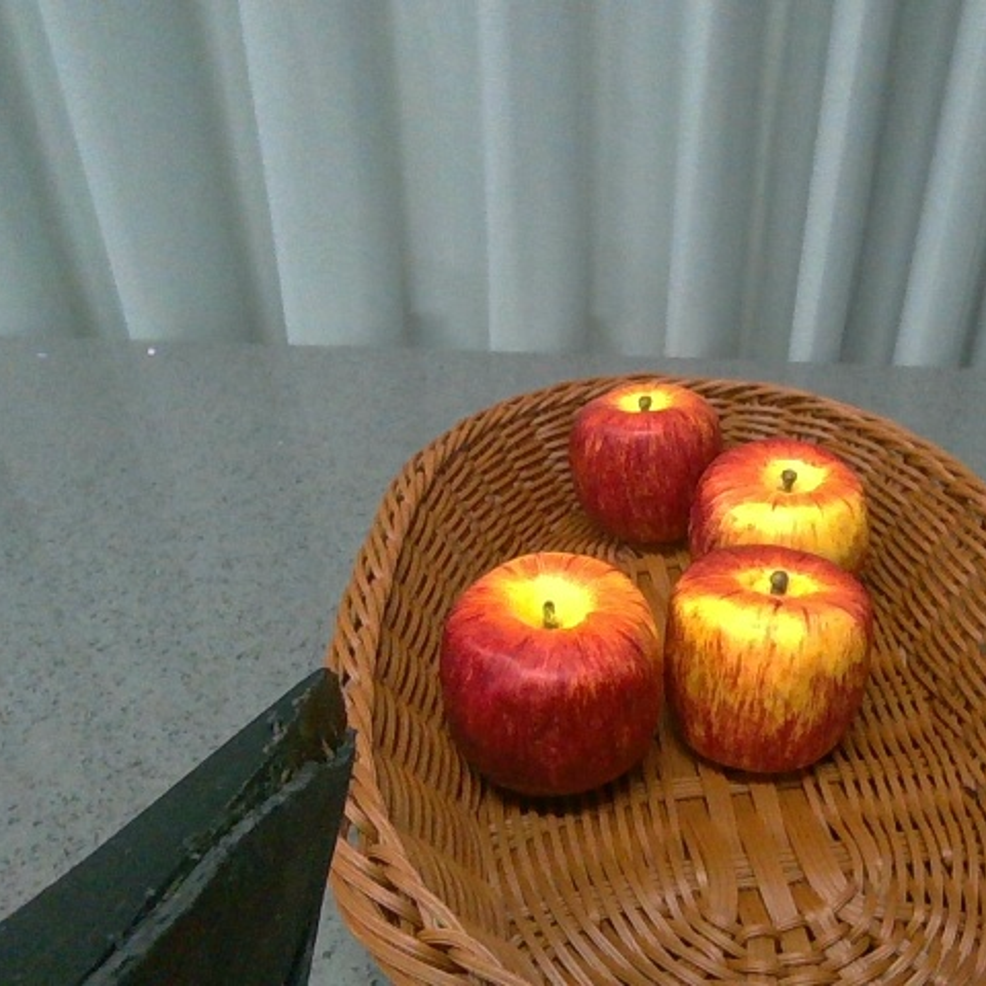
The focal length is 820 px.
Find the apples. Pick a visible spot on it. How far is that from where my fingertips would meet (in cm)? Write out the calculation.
Where the fingertips would meet: pixel (671, 678), depth ≈ 10.2 cm
Apples: pixel (769, 654), depth ≈ 24.0 cm
Ahead = object depth − fingertip depth = 24.0 − 10.2 = 13.8 cm
Right of the fingertips ≈ 4.1 cm
Down from the fingertips ≈ 2.2 cm
Straight-line distance = √(ahead² + right² + down²) = √(13.8² + 4.1² + 2.2²) = 14.6 cm
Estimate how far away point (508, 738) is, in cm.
22.6
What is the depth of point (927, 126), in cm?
59.6
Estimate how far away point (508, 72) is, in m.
0.553
